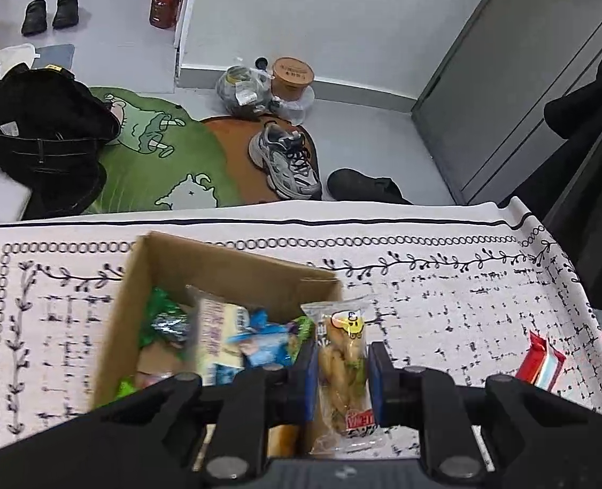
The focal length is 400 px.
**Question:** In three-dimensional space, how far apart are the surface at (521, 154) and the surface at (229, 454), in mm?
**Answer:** My estimate is 1221 mm.

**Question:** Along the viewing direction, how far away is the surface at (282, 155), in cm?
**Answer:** Estimated at 102.6 cm.

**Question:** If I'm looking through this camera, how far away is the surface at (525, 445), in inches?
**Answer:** That's 2.3 in.

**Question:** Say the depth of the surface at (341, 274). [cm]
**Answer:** Somewhere near 40.9 cm.

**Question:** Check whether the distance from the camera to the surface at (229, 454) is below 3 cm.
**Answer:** no

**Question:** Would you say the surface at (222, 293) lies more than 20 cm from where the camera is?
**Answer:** yes

